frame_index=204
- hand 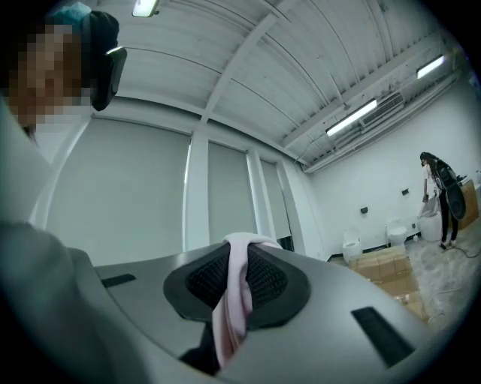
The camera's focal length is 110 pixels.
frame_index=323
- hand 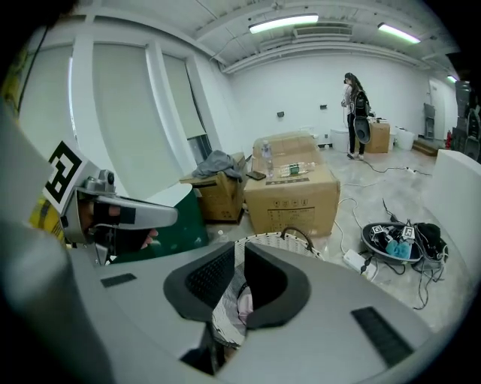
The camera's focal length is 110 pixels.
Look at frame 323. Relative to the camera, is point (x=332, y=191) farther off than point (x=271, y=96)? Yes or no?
no
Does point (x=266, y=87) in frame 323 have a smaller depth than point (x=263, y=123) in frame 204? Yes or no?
no
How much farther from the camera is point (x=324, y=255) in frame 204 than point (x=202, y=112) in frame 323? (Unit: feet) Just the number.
0.9
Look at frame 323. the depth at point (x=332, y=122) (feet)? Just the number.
6.8
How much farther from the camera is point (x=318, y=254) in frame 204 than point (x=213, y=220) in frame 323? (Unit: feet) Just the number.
2.6
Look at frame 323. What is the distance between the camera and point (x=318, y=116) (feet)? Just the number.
7.0
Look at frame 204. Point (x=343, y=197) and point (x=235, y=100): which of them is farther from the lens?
point (x=343, y=197)
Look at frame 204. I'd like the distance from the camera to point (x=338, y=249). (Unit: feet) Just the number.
6.9
